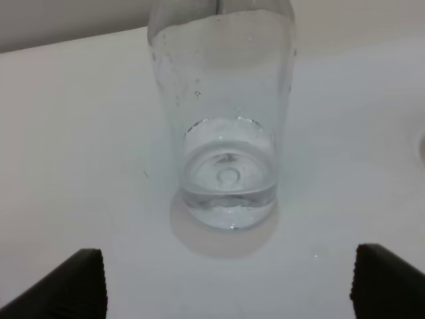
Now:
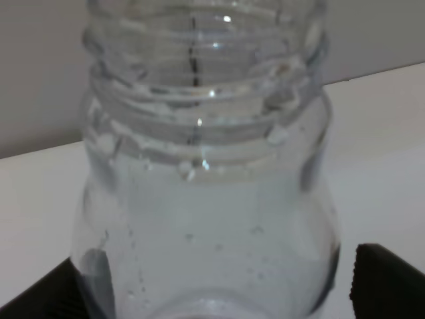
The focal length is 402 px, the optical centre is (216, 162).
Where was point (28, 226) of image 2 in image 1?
[94, 96]
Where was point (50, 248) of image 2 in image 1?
[113, 110]
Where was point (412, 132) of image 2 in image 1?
[393, 41]
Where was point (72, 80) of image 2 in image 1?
out of view
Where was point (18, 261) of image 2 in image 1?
[91, 117]
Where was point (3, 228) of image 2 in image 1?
[75, 97]
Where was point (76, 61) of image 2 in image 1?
out of view
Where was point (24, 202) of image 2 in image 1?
[87, 81]
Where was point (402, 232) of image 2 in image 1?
[369, 106]
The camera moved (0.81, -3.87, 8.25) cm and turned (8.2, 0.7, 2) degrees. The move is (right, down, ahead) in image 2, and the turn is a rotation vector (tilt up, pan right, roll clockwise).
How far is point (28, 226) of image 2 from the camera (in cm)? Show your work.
In image 1: (94, 96)
Lens distortion: small
With the camera's turn undone = (94, 96) rotated by (-8.2, -0.7, -2) degrees = (89, 158)
Parallax in y = 158 - 226 = -68 px
Pixels from centre = 158 - 162 = -4 px
Depth = (focal length * move down - pixels from centre * move ahead) / parallax = (402 * (-3.87) - (-4) * 8.25) / (-68) = (-1555.74 - (-33)) / (-68) = -1522.74 / (-68) = 22.4 cm
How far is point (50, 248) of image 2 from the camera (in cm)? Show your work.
In image 1: (113, 110)
Lens distortion: small
With the camera's turn undone = (113, 110) rotated by (-8.2, -0.7, -2) degrees = (108, 171)
Parallax in y = 171 - 248 = -77 px
Pixels from centre = 171 - 162 = 9 px
Depth = (focal length * move down - pixels from centre * move ahead) / parallax = (402 * (-3.87) - 9 * 8.25) / (-77) = (-1555.74 - 74.25) / (-77) = -1629.99 / (-77) = 21.2 cm
